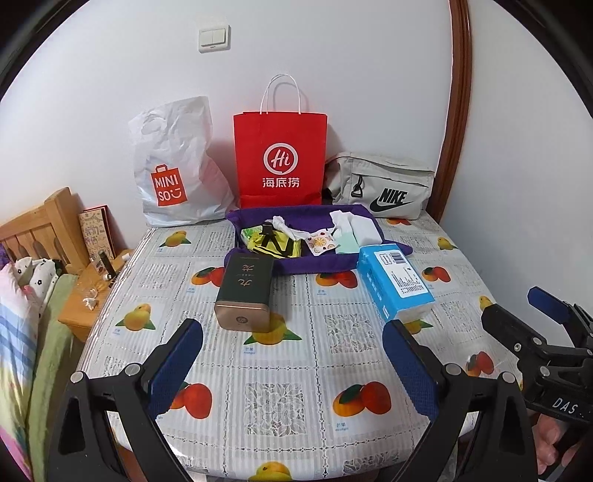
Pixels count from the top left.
Prompt: The green box at (x=247, y=287): how wide? Use centimeters. A rough figure will do. Use a full sentence.
Response: The estimated width of the green box at (x=247, y=287) is 8 cm.

Prompt: Would you say the table at (x=278, y=371) or the purple cloth at (x=319, y=260) is farther from the camera? Use a full sentence.
Response: Between the purple cloth at (x=319, y=260) and the table at (x=278, y=371), the one that lies farther from the camera is the purple cloth.

